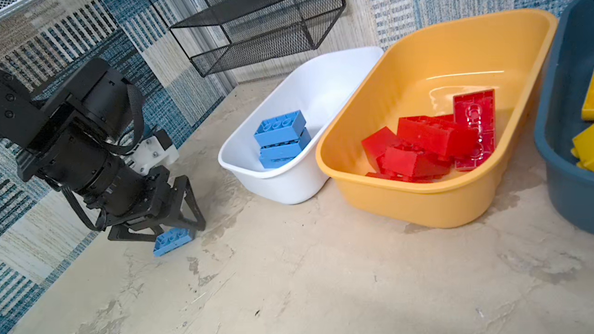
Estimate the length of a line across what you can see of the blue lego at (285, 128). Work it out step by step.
Real size ≈ 6.9 cm
Edges: (254, 137), (305, 123)
Apparent size = sqrt((305 - 254)^2 + (137 - 123)^2) = 53 px
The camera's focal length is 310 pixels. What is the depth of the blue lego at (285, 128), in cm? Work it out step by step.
Distance from the camera = focal length * real size / apparent size = 310 * 6.9 / 53 = 40.4 cm
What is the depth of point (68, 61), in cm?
61.2
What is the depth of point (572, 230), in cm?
22.5
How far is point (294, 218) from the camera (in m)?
0.373
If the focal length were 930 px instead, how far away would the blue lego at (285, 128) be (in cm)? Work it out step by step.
Distance from the camera = focal length * real size / apparent size = 930 * 6.9 / 53 = 121.1 cm
